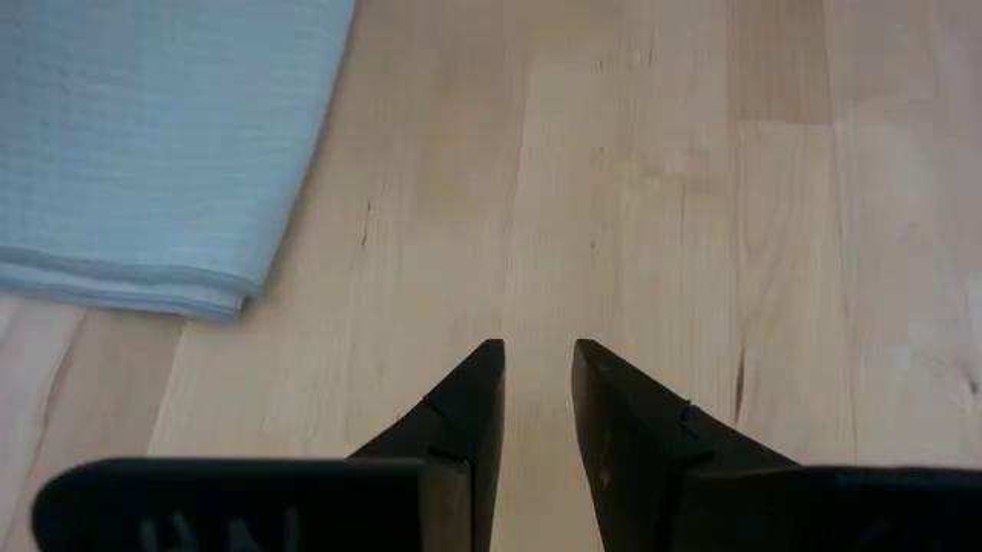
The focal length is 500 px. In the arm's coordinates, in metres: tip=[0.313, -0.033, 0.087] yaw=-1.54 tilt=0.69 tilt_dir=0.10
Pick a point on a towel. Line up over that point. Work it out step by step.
Towel: at (164, 94)
Going straight down, the gripper lands at: (534, 406)
Offset right in the image ≈ -0.186 m
Offset up in the image ≈ 0.157 m
Image right, in the arm's axes = (cos(yaw), sin(yaw)) = (cos(-1.54), sin(-1.54)) = (0.031, -1.000)
Image up, in the arm's axes = (-sin(yaw), cos(yaw)) = (1.000, 0.031)
Move = offset right · image right + offset up · image up = -0.186 · (0.031, -1.000) + 0.157 · (1.000, 0.031) = (0.151, 0.191) m
Goal = tip + move = (0.313, -0.033) + (0.151, 0.191) = (0.464, 0.158) m
Distance to move = √(0.151² + 0.191²) = 0.243 m
Lined up before moving (within 0.02 m)? 0.243 ≥ 0.02, so no
